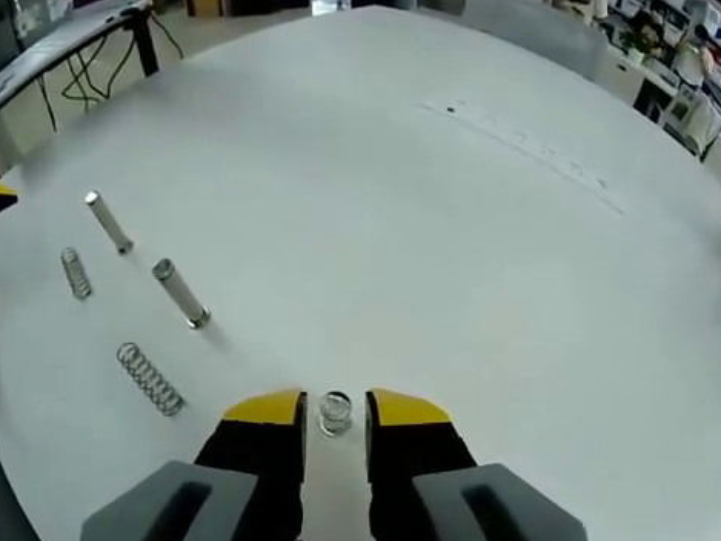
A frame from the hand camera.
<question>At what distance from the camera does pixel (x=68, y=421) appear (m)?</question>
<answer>around 0.130 metres</answer>
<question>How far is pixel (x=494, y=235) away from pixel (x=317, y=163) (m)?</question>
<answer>around 0.166 metres</answer>
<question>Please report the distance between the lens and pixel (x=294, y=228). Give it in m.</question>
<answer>around 0.235 metres</answer>
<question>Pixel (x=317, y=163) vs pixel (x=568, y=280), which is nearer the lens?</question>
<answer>pixel (x=568, y=280)</answer>
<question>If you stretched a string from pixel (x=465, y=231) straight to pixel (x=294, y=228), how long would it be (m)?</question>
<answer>around 0.132 metres</answer>
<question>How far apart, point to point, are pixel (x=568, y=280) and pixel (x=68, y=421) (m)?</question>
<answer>around 0.382 metres</answer>
